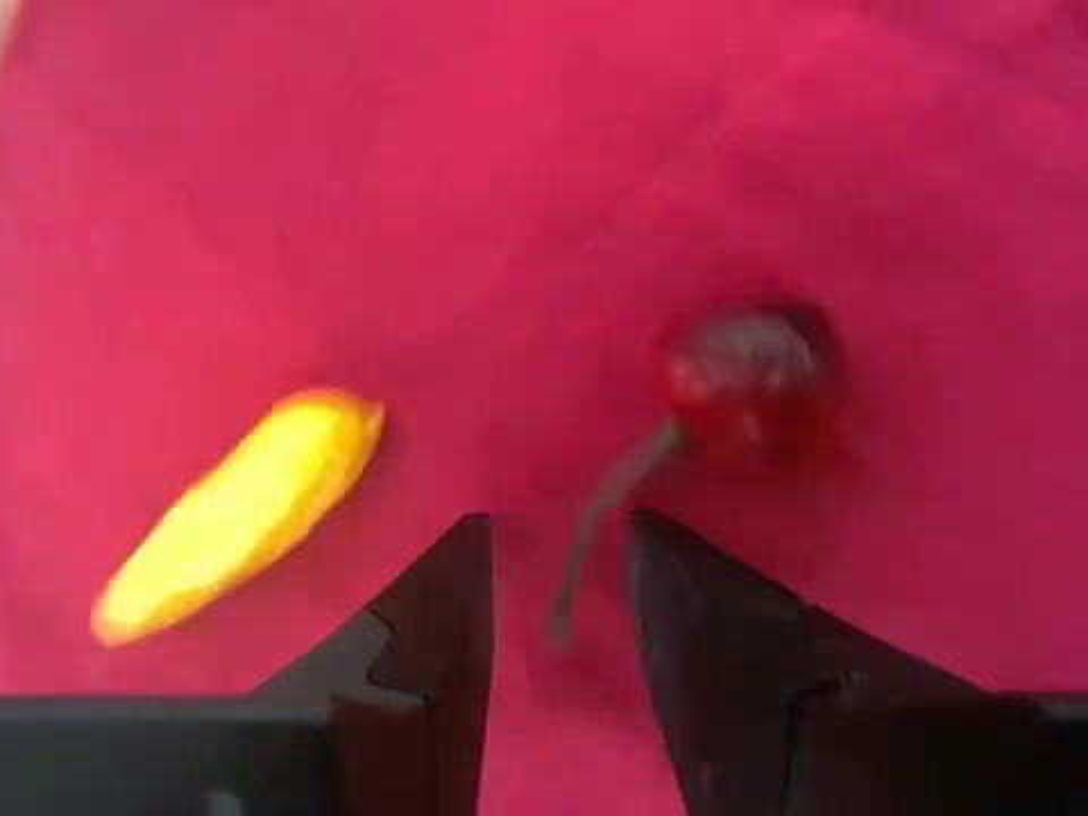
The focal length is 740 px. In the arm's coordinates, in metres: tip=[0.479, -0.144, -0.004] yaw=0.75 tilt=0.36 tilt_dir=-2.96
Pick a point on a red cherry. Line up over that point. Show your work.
Red cherry: pixel (751, 386)
Going straight down, the gripper lands at: (562, 537)
Offset right in the image ≈ 0.024 m
Offset up in the image ≈ 0.026 m
Image right, in the arm's axes = (cos(yaw), sin(yaw)) = (cos(0.75), sin(0.75)) = (0.732, 0.682)
Image up, in the arm's axes = (-sin(yaw), cos(yaw)) = (-0.682, 0.732)
Move = offset right × image right + offset up × image up = 0.024 × (0.732, 0.682) + 0.026 × (-0.682, 0.732) = (0.000, 0.035) m
Target = tip + move = (0.479, -0.144) + (0.000, 0.035) = (0.479, -0.109) m
Length of the move = √(0.000² + 0.035²) = 0.035 m
Lined up before moving (within 0.02 m)? 0.035 ≥ 0.02, so no
